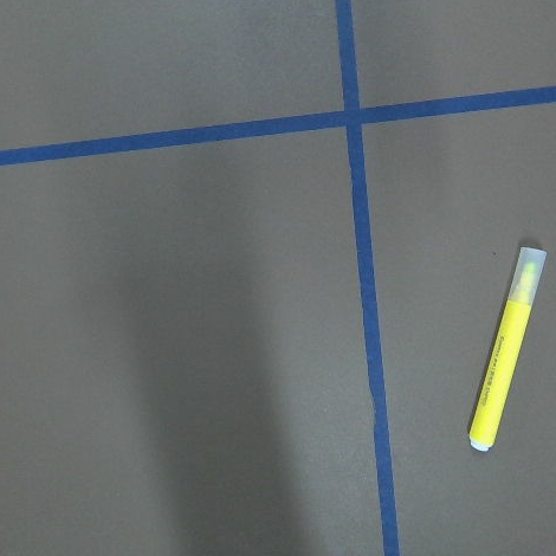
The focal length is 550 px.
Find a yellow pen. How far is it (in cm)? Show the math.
Pixel: (508, 349)
Edges: (477, 450), (534, 249)
Apparent size = √((534 - 477)² + (450 - 249)²) = 209 px
Real size ≈ 13.4 cm
Distance from the camera = focal length × real size / apparent size = 550 × 13.4 / 209 = 35.3 cm
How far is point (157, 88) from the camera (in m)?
0.36
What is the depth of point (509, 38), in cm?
34.7
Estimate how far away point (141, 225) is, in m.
0.37
